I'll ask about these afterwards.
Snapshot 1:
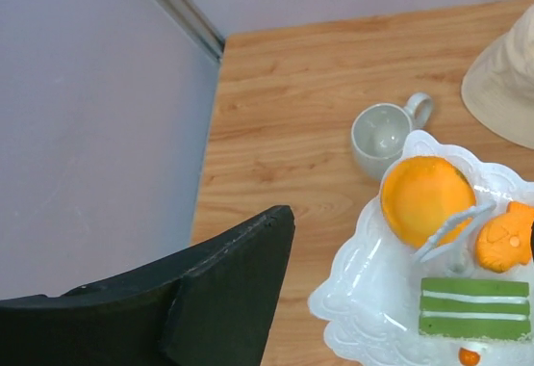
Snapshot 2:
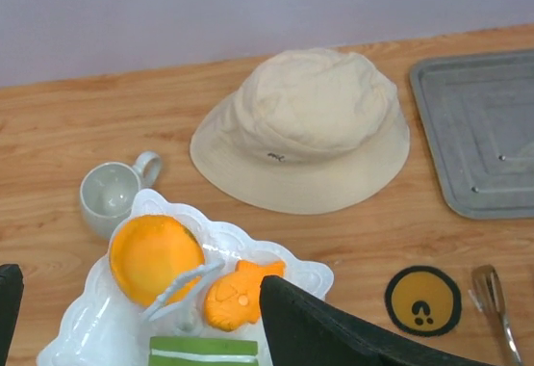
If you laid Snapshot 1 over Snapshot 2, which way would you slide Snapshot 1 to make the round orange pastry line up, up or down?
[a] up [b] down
[b] down
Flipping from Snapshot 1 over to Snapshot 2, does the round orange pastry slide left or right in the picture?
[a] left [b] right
[a] left
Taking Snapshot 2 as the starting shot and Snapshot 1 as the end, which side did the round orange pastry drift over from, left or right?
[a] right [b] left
[b] left
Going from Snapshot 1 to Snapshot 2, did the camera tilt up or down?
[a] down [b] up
[b] up
